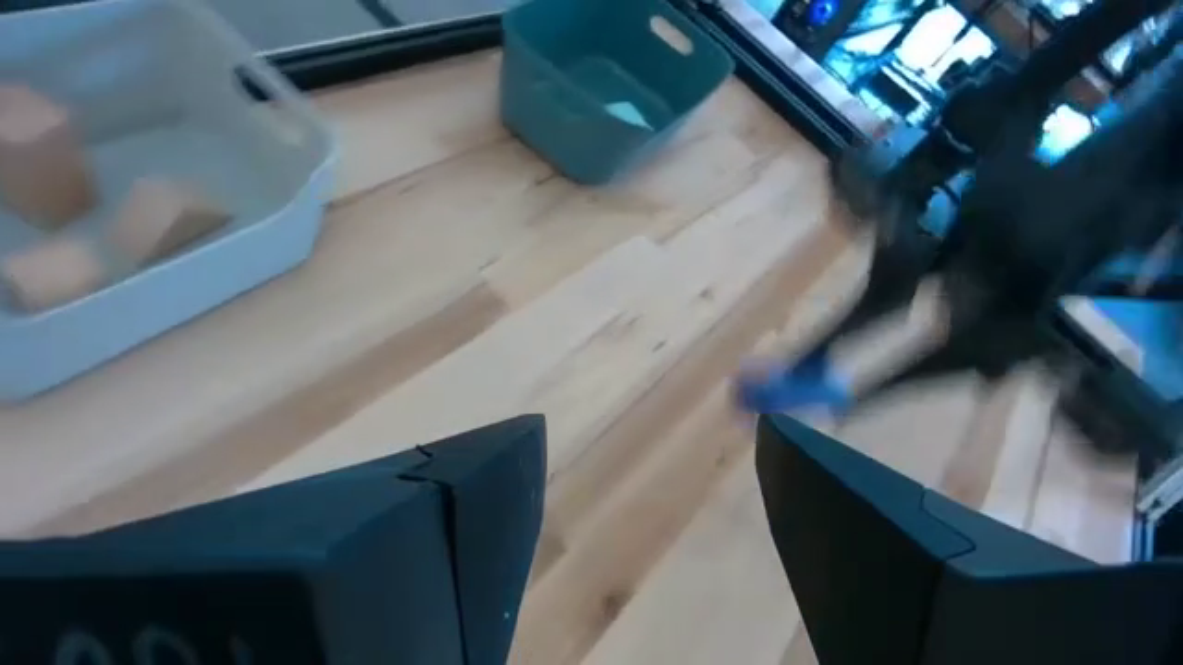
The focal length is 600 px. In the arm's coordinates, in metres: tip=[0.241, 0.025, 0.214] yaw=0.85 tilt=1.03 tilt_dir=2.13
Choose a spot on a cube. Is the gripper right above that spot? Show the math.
Cube: pixel (47, 187)
Going straight down, the gripper lands at: (414, 634)
Offset right in the image ≈ -0.216 m
Offset up in the image ≈ 0.182 m
Image right, in the arm's axes = (cos(yaw), sin(yaw)) = (cos(0.85), sin(0.85)) = (0.660, 0.751)
Image up, in the arm's axes = (-sin(yaw), cos(yaw)) = (-0.751, 0.660)
Move = offset right * image right + offset up * image up = -0.216 * (0.660, 0.751) + 0.182 * (-0.751, 0.660) = (-0.279, -0.042) m
Goal = tip + move = (0.241, 0.025) + (-0.279, -0.042) = (-0.038, -0.017) m
Distance to move = sqrt((-0.279)^2 + (-0.042)^2) = 0.282 m
Lined up (within 0.02 m)? 0.282 >= 0.02, so no
